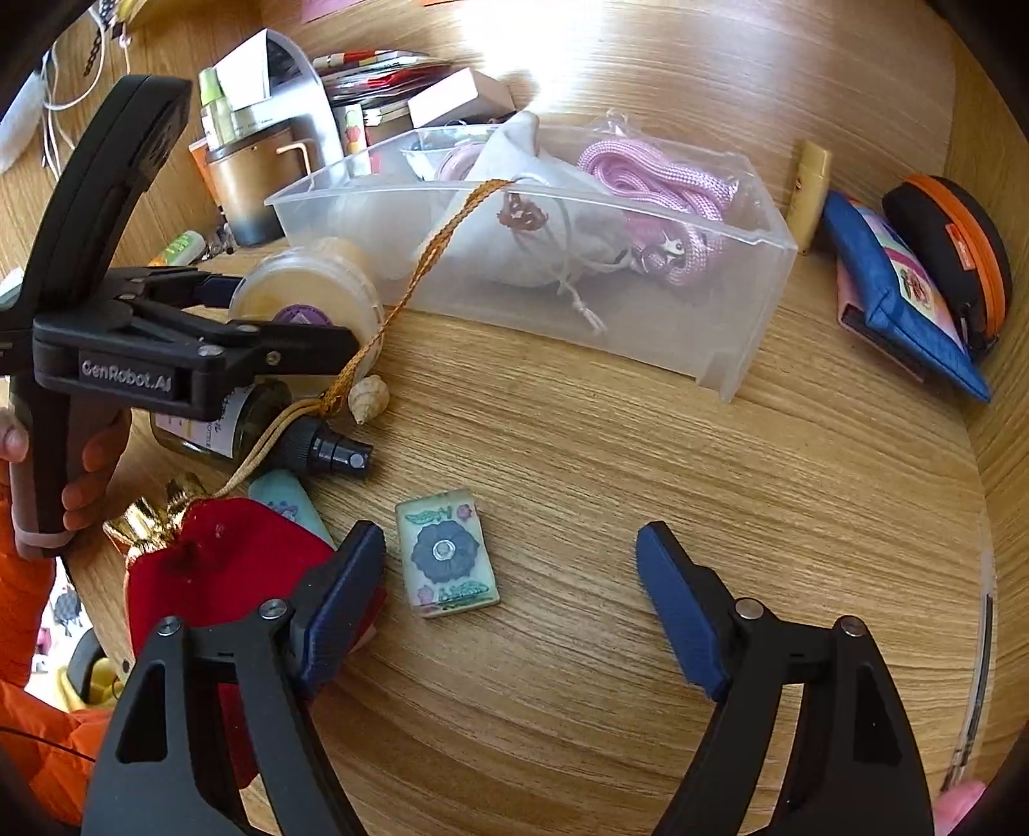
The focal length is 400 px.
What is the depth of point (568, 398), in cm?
16.1
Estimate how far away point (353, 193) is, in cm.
14.9
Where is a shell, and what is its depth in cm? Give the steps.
Location: (370, 396)
Opposite edges: (359, 380), (377, 415)
Apparent span = sqrt((377 - 359)^2 + (415 - 380)^2) = 39 px
Real span: about 1.6 cm
Distance = focal length * real span / apparent span = 400 * 1.6 / 39 = 16.4 cm
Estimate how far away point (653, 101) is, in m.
0.245
